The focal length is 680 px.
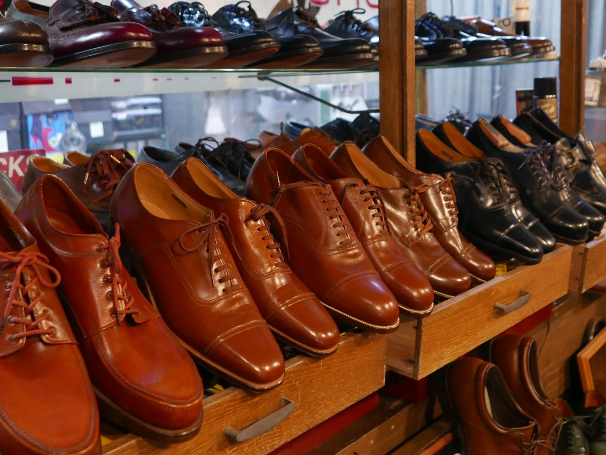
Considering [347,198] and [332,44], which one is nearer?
[347,198]

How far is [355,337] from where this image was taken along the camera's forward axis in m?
1.11

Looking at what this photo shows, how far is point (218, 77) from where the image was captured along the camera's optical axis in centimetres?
213

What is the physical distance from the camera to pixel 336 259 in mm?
1153

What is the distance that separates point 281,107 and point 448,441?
1346mm

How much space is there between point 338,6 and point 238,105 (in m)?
0.62

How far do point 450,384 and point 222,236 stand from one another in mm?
816

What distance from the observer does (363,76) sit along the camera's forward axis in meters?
2.21

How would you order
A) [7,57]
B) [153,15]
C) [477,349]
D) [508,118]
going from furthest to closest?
1. [508,118]
2. [477,349]
3. [153,15]
4. [7,57]

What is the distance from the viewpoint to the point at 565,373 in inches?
89.7

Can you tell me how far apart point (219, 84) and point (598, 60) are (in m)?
1.78

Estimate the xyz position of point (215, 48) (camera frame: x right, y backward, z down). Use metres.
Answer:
(-0.17, -1.37, -0.36)

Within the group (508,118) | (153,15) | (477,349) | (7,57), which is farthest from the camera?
(508,118)

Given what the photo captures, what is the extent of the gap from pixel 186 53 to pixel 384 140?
0.46 metres

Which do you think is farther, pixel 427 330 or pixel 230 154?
pixel 230 154

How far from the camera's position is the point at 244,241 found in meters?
1.08

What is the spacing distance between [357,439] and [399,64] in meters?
0.84

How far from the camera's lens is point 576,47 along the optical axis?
2282mm

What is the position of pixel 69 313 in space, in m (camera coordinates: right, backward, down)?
(-0.30, -0.90, 0.11)

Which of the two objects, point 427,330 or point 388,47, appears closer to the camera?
point 427,330

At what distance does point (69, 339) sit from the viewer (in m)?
0.85

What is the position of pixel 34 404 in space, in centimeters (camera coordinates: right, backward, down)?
(-29, -78, 19)

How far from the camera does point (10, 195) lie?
3.88 feet
